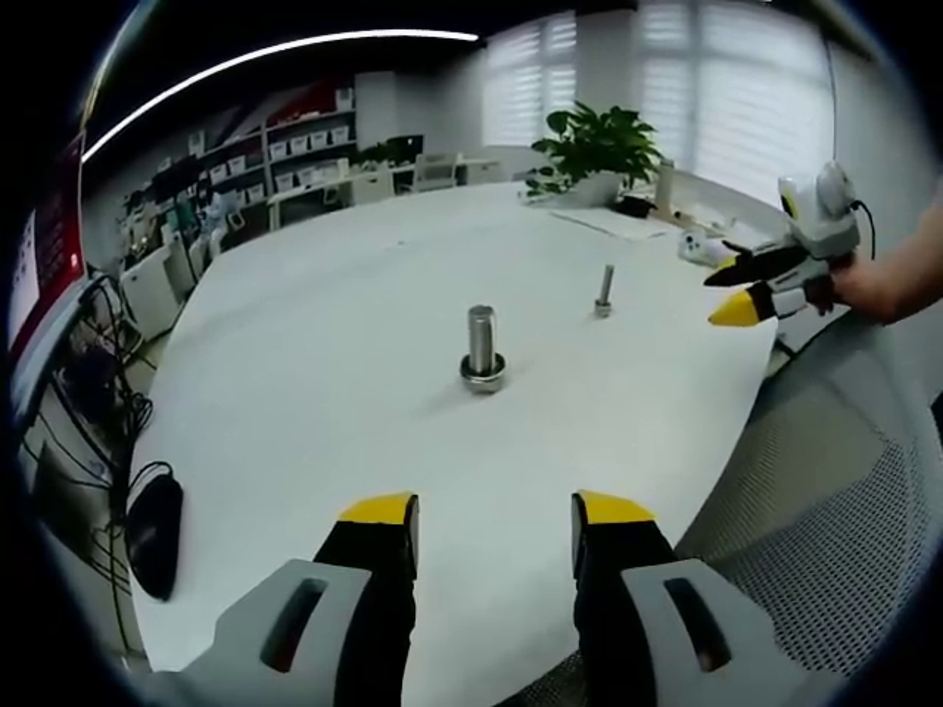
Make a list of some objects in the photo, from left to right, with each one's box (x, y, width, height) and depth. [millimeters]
- white storage bin: [246, 183, 19, 20]; 3360 mm
- white storage bin: [270, 141, 17, 20]; 3226 mm
- white storage bin: [276, 172, 19, 19]; 3576 mm
- white storage bin: [290, 134, 19, 21]; 3382 mm
- white storage bin: [296, 166, 24, 20]; 3715 mm
- white storage bin: [308, 131, 21, 19]; 3496 mm
- black monitor: [389, 136, 35, 27]; 3079 mm
- gray mesh chair: [411, 153, 46, 40]; 2655 mm
- metal bolt: [469, 305, 26, 71]; 214 mm
- green potted plant: [526, 102, 137, 104]; 772 mm
- metal bolt: [595, 264, 19, 54]; 340 mm

